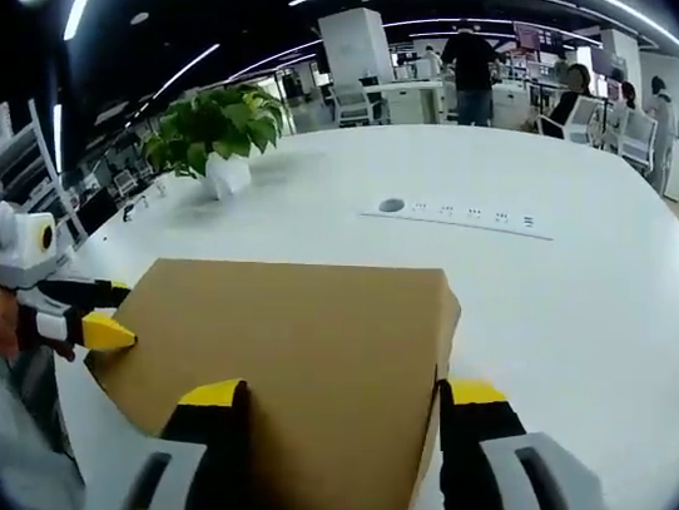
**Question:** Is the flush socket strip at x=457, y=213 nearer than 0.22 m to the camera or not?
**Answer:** nope

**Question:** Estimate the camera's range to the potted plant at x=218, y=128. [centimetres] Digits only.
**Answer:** 49.7

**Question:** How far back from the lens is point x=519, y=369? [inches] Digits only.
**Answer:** 6.5

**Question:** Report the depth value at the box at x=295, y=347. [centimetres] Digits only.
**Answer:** 12.5

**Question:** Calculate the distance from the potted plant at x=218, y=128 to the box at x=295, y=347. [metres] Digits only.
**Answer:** 0.556

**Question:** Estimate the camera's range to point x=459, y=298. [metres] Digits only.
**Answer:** 0.240

